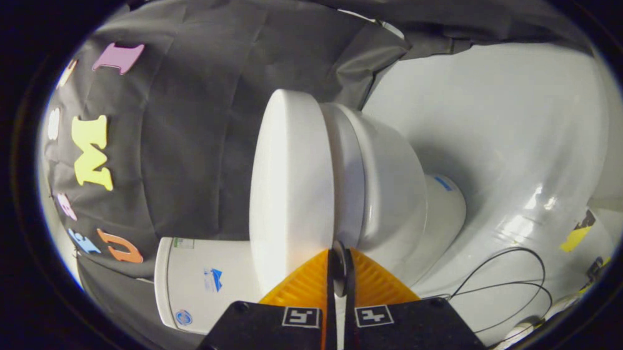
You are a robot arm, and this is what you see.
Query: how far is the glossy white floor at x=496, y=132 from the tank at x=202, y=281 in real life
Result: I get 86.0 cm.
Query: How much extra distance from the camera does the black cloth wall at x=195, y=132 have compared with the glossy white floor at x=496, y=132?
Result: It's 44.7 cm deeper.
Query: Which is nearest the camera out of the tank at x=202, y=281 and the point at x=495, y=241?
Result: The point at x=495, y=241 is nearer.
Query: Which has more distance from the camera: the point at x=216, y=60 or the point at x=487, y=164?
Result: The point at x=216, y=60 is further.
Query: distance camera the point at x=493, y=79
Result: About 31.5 cm.
